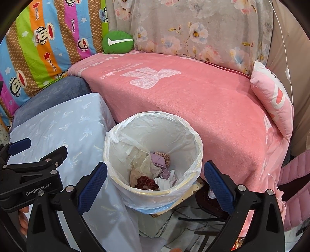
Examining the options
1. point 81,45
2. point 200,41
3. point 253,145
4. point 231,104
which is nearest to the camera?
point 253,145

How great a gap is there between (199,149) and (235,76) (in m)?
0.643

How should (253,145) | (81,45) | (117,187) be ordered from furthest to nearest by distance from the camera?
(81,45), (253,145), (117,187)

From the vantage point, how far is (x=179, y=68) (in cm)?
61.7

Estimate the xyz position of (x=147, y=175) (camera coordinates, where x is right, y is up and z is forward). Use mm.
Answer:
(-28, -155, 387)

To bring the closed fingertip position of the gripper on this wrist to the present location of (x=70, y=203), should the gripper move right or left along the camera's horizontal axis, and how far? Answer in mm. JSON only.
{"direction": "left", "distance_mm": 53}

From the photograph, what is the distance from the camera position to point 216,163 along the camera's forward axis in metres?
0.326

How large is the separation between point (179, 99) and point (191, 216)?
868 mm

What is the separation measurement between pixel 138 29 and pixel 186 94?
0.990 meters

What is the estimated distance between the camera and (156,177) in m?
0.397

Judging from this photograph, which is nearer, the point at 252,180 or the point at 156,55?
the point at 252,180

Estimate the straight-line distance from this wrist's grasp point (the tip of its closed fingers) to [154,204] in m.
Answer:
0.170

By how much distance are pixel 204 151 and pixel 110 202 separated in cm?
28.9

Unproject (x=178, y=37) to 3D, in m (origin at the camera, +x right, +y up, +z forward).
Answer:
(0.180, 0.736, 0.738)

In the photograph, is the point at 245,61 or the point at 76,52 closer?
the point at 245,61

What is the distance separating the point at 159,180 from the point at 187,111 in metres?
0.245

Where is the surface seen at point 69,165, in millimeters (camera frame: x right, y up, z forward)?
(-225, -92, 245)

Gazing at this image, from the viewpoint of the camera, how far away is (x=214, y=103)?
374 mm

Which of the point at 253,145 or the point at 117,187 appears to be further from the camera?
the point at 253,145

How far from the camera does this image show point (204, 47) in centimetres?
67.7

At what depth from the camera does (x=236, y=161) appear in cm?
27.6

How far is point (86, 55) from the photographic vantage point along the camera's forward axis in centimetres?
90.0

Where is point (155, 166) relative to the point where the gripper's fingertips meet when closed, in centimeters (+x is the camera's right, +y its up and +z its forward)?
(-0.3, -9.1, 28.5)

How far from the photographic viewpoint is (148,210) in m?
0.247

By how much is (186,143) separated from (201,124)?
0.241 ft

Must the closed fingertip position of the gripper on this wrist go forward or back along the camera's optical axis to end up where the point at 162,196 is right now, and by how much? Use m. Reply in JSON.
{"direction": "forward", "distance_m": 0.079}

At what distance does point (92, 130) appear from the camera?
0.338 m
